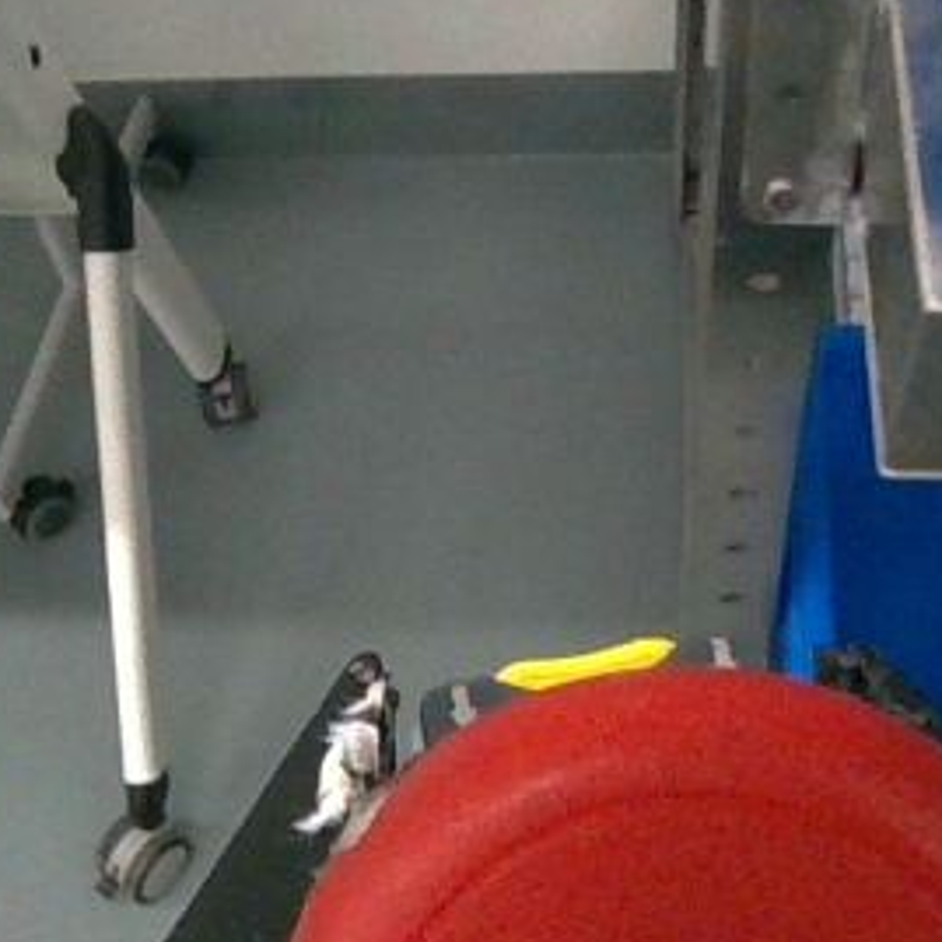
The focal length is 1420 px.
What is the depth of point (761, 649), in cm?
78.9
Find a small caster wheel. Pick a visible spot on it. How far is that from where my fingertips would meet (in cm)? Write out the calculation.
Where the fingertips would meet: pixel (605, 704), depth ≈ 10.0 cm
Small caster wheel: pixel (141, 859), depth ≈ 104.3 cm
Ahead = object depth - fingertip depth = 104.3 - 10.0 = 94.3 cm
Right of the fingertips ≈ -26.0 cm
Down from the fingertips ≈ 32.9 cm
Distance = √(ahead² + right² + down²) = √(94.3² + (-26.0)² + 32.9²) = 103.2 cm
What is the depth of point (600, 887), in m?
0.063
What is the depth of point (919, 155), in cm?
41.2
